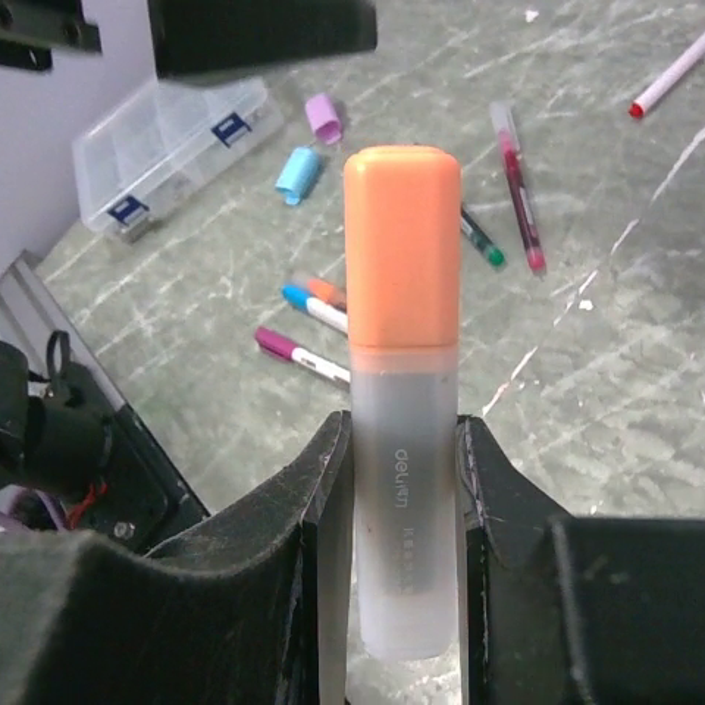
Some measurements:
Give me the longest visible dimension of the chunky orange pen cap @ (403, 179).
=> 4.0 cm.
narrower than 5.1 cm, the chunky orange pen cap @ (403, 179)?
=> Yes.
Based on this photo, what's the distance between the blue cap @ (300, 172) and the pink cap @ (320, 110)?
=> 5.9 cm.
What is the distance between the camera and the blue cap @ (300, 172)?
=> 50.5 cm.
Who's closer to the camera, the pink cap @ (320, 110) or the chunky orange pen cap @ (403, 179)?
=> The chunky orange pen cap.
